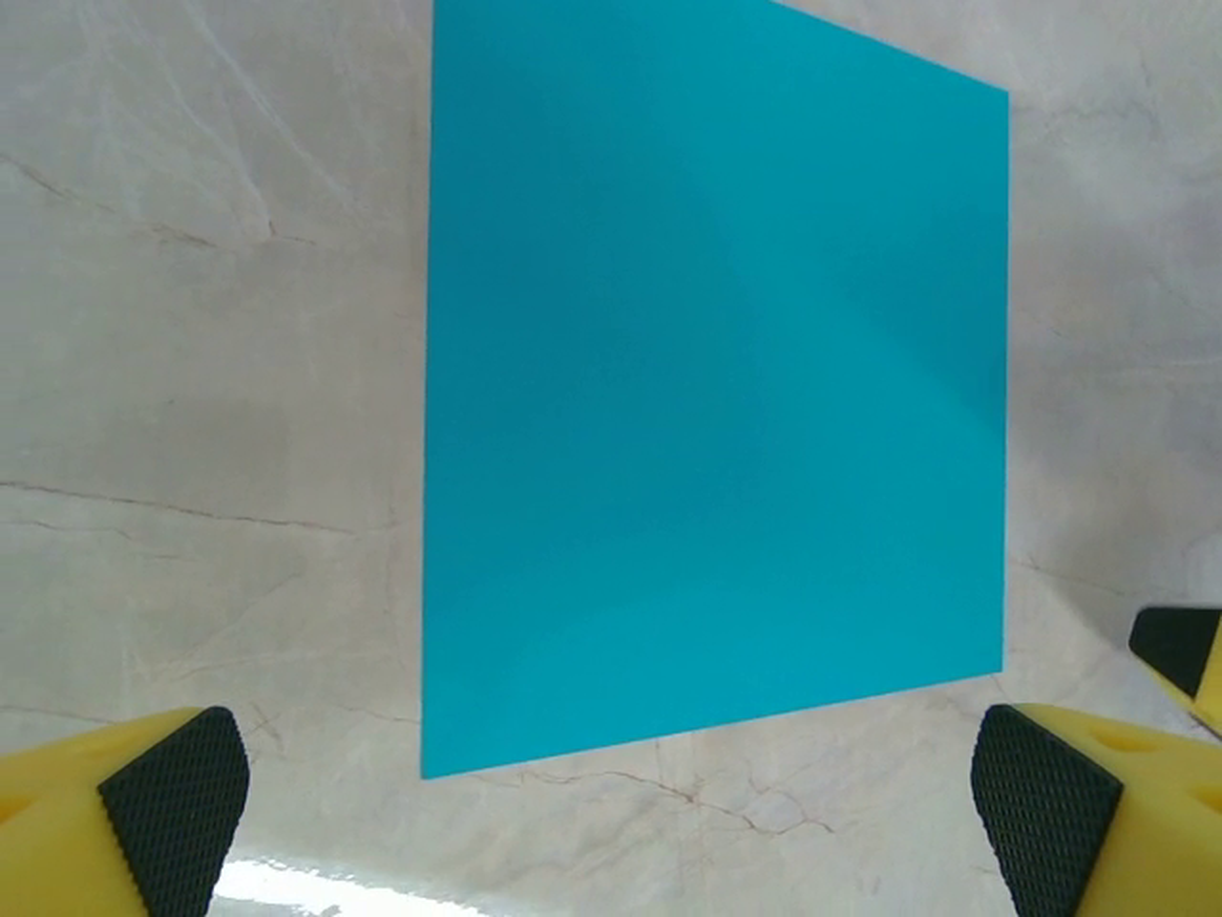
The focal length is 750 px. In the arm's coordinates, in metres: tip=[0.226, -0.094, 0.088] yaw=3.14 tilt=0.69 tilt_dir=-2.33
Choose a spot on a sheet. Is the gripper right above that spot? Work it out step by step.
Sheet: pixel (715, 384)
Going straight down, the gripper lands at: (430, 640)
Error right in the picture ≈ 0.072 m
Error up in the picture ≈ 0.057 m
Picture right, in the arm's axes = (cos(yaw), sin(yaw)) = (cos(3.14), sin(3.14)) = (-1.000, 0.002)
Picture up, in the arm's axes = (-sin(yaw), cos(yaw)) = (-0.002, -1.000)
Move = error right * picture right + error up * picture up = 0.072 * (-1.000, 0.002) + 0.057 * (-0.002, -1.000) = (-0.072, -0.057) m
New position = tip + move = (0.226, -0.094) + (-0.072, -0.057) = (0.154, -0.151) m
Length of the move = sqrt((-0.072)^2 + (-0.057)^2) = 0.092 m
Lined up (within 0.02 m)? 0.092 >= 0.02, so no
